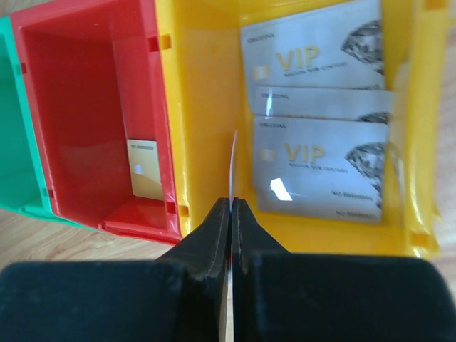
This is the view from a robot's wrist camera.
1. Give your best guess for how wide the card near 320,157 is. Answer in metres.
0.08 metres
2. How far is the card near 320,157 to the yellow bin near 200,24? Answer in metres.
0.11 metres
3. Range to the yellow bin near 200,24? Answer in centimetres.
16 centimetres
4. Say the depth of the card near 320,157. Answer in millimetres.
203 millimetres
